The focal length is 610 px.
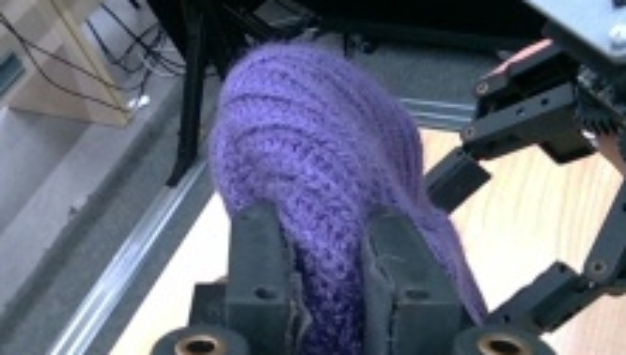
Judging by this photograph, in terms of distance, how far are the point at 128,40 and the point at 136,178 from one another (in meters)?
0.656

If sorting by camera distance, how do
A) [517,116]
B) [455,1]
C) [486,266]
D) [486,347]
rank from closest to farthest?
[486,347] → [517,116] → [486,266] → [455,1]

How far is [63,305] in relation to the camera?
1.368 meters

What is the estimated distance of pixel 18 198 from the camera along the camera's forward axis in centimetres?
165.0

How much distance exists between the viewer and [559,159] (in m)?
0.293

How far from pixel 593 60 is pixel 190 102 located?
1.384 metres

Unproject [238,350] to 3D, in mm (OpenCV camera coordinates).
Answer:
(-9, 20, 68)

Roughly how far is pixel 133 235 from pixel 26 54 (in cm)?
51.8

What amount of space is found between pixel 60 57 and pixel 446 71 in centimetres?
101.2

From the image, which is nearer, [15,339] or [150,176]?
[15,339]

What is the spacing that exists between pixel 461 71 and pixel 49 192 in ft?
3.775

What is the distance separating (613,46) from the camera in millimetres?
206

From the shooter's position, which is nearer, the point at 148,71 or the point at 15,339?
the point at 15,339

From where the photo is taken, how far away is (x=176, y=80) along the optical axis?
1.855 metres

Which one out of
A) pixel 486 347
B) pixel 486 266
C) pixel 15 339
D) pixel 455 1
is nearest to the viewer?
pixel 486 347

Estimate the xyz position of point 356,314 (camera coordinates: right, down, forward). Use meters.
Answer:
(0.007, 0.021, 0.094)

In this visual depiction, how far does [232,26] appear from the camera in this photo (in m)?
1.614

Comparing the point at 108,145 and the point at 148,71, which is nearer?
the point at 108,145

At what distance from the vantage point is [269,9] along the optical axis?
1.799m

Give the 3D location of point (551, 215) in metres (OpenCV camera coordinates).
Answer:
(0.207, 0.034, 0.558)

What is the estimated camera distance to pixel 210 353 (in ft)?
0.222

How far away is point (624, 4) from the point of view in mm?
209

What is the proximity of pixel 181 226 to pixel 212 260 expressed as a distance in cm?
88.1
